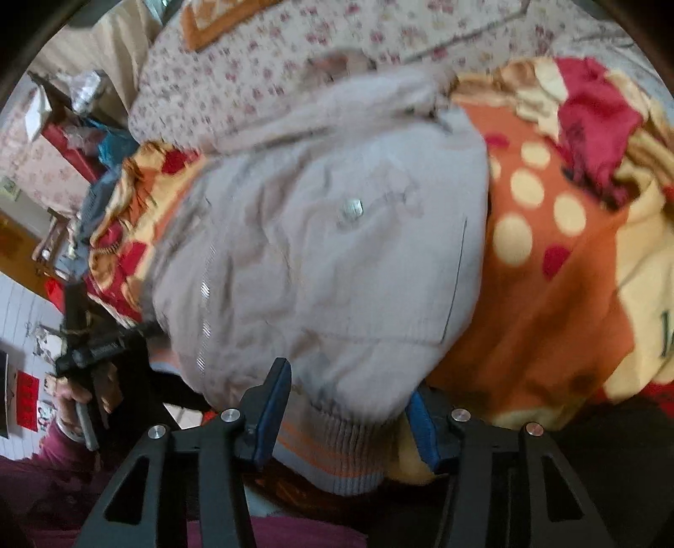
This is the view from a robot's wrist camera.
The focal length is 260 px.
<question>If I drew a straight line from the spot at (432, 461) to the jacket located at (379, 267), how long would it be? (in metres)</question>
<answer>0.11</answer>
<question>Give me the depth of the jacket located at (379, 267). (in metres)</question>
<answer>0.15</answer>
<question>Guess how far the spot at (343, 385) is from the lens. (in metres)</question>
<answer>0.12</answer>
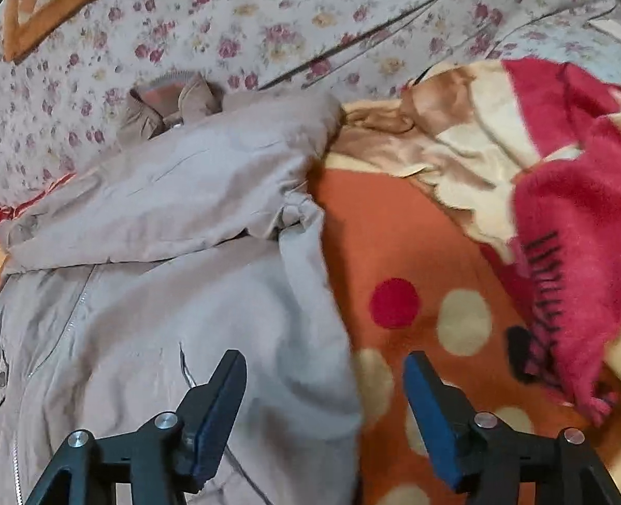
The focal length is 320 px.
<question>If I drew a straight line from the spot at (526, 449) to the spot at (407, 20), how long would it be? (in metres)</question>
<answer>0.40</answer>
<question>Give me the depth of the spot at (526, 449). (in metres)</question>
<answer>0.06</answer>
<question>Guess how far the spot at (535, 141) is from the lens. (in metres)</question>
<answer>0.19</answer>
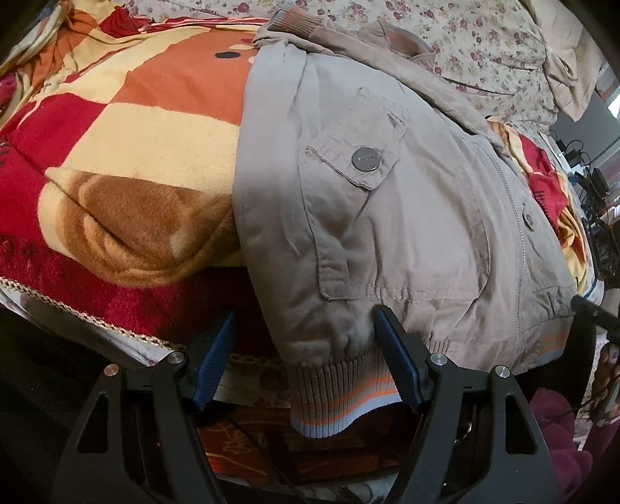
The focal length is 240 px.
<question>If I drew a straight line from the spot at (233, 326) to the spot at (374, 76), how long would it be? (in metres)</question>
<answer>0.26</answer>
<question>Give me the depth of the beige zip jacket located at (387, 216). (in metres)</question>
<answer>0.11</answer>
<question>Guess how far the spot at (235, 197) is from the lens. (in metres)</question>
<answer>0.10</answer>
